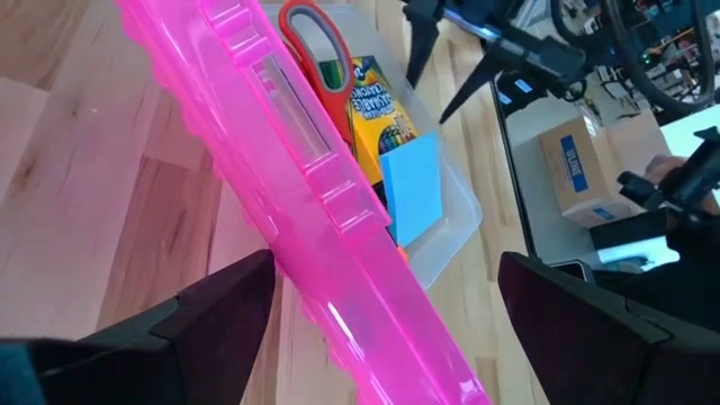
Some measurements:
I'd like to know how much farther the spot at column 34, row 98 is than the spot at column 311, row 187 from where the camera is. Answer in cm. -> From the camera, the spot at column 34, row 98 is more distant than the spot at column 311, row 187 by 5.5 centimetres.
I'd like to know how much farther the spot at column 492, row 140 is than the spot at column 387, row 257 from where the camera is. Answer in cm. -> From the camera, the spot at column 492, row 140 is more distant than the spot at column 387, row 257 by 35.7 centimetres.
I'd like to know how much farther the spot at column 608, row 276 is than the spot at column 475, row 332 from where the camera is. Answer in cm. -> From the camera, the spot at column 608, row 276 is more distant than the spot at column 475, row 332 by 35.1 centimetres.
i need the depth for the spot at column 524, row 378
Answer in cm. -> The spot at column 524, row 378 has a depth from the camera of 33.8 centimetres.
Any idea how far the spot at column 387, row 257 is from the spot at column 608, row 276, in cm? -> The straight-line distance between the spot at column 387, row 257 and the spot at column 608, row 276 is 71.8 centimetres.
What distance is there between the spot at column 34, row 98 and the spot at column 311, row 187, in cm? -> Between the spot at column 34, row 98 and the spot at column 311, row 187, the distance is 15.5 centimetres.
dist the spot at column 524, row 378 to the spot at column 475, row 332, in cm? -> The straight-line distance between the spot at column 524, row 378 and the spot at column 475, row 332 is 7.7 centimetres.
